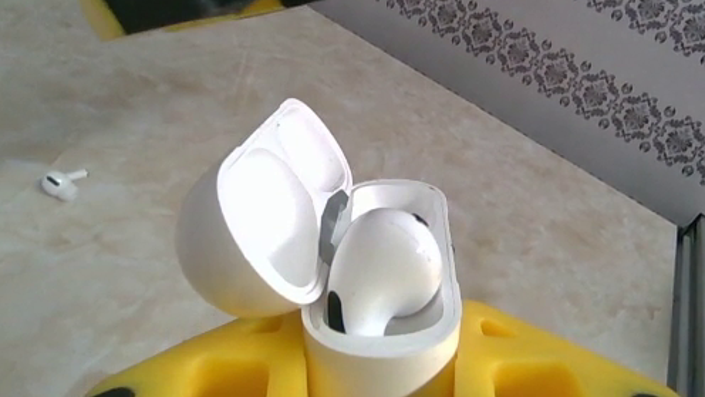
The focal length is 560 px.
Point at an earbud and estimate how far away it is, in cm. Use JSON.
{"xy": [388, 265], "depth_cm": 7.4}
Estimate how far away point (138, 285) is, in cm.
33.2
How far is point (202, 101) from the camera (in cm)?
52.3
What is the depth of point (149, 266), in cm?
34.7
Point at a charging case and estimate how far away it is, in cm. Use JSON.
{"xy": [265, 219], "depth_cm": 7.7}
